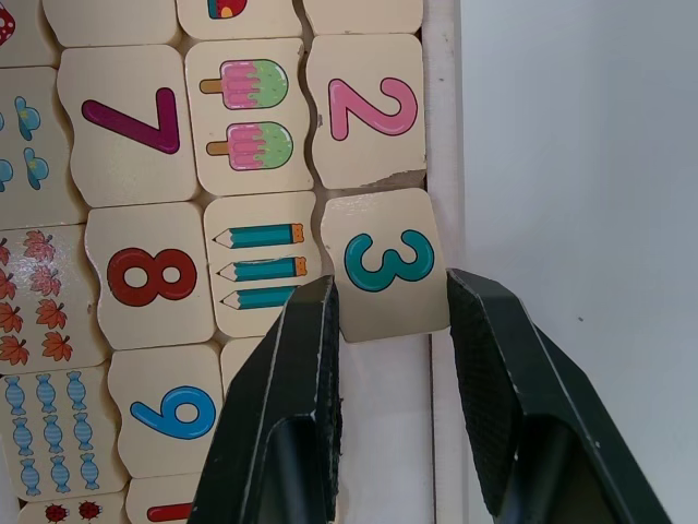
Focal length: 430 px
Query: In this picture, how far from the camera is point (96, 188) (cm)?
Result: 9.9
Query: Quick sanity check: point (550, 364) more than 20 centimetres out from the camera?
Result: No
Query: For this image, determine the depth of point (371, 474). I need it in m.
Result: 0.121
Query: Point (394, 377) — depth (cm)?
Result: 11.6
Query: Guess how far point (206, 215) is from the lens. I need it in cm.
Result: 10.2
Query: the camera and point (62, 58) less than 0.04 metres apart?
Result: No
